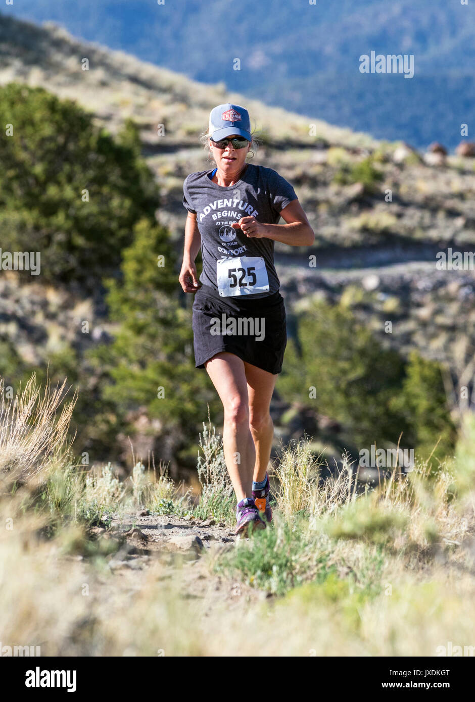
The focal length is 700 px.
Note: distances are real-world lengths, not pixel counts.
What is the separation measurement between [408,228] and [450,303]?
22.3 feet

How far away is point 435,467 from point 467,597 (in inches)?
333

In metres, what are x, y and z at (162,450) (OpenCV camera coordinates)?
(-1.85, 2.48, 17.47)

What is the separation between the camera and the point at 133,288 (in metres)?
18.5

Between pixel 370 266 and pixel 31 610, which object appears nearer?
pixel 31 610

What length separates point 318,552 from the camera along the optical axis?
3.05 m

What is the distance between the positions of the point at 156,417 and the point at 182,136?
24.1 meters

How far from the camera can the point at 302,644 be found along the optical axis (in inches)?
89.1

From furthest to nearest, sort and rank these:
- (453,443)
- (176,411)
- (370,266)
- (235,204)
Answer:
1. (370,266)
2. (453,443)
3. (176,411)
4. (235,204)

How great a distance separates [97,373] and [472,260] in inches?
725

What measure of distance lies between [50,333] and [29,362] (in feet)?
9.98

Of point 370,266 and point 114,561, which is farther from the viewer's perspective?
point 370,266

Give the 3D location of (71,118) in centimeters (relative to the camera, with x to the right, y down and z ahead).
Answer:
(-530, -743, 2247)

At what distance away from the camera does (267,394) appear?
3852mm

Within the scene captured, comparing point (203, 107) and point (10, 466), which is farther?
point (203, 107)

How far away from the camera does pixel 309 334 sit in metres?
22.3

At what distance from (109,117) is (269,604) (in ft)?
127

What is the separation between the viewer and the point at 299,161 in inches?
1447

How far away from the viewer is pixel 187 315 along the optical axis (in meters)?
18.2

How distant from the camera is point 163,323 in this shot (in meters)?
18.1

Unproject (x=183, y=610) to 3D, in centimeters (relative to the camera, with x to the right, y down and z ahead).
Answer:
(-18, 89, 240)

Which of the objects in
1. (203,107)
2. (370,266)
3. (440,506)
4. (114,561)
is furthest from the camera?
(203,107)

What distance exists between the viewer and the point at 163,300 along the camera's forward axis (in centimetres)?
1850
